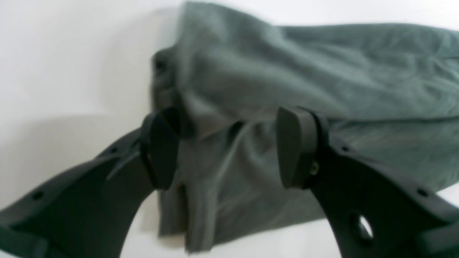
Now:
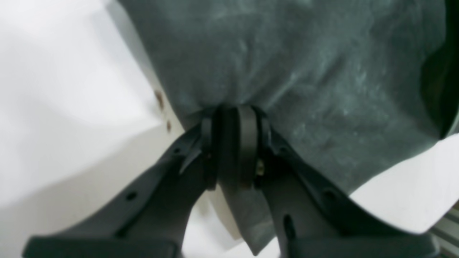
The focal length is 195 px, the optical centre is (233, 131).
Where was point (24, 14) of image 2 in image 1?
[307, 15]
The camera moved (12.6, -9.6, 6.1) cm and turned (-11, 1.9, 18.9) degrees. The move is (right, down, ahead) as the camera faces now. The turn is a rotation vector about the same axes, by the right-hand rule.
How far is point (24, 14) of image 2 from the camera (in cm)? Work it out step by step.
Same point in image 1: (307, 15)
Lens distortion: too large to triangulate
Estimated depth ~ 9.6 cm
